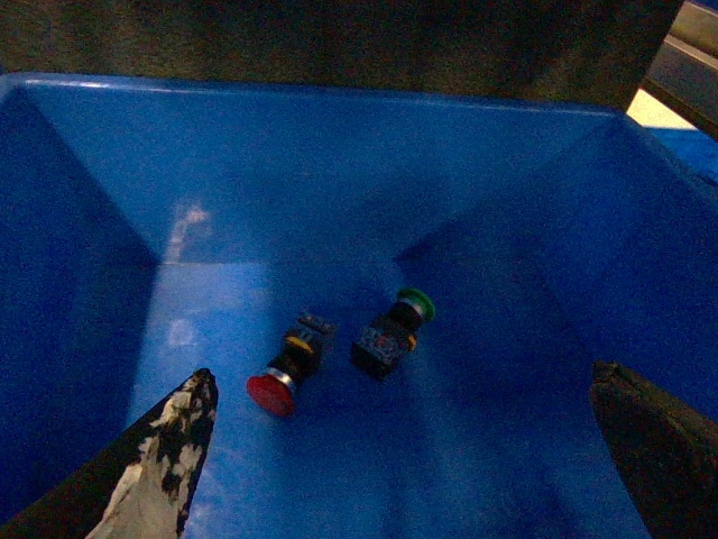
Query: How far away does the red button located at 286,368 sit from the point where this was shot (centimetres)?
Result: 31.8 cm.
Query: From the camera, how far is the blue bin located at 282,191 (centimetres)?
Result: 37.3 cm.
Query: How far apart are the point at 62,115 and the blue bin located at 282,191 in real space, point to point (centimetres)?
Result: 15.6 cm.
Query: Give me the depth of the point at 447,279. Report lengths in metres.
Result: 0.446 m.
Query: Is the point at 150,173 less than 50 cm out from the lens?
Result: Yes.
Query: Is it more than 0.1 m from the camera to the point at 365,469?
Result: Yes.
